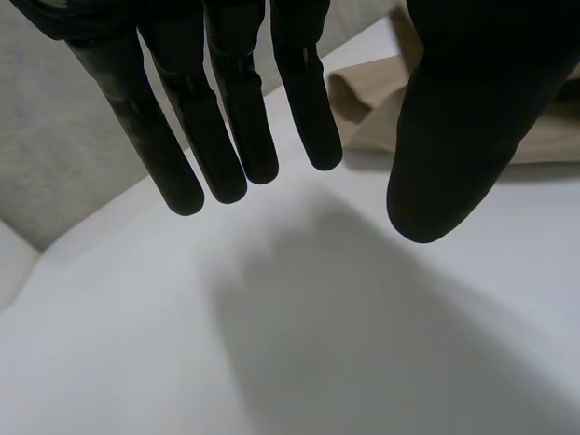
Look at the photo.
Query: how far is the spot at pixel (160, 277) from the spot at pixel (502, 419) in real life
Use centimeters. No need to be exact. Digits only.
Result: 21
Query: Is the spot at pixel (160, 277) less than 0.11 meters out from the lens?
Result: nope
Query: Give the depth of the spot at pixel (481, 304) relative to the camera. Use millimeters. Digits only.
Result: 118
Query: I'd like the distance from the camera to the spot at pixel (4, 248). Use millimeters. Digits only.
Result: 459
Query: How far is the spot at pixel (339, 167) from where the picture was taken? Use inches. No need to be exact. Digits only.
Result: 9
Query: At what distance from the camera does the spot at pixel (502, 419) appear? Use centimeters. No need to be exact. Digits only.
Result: 9
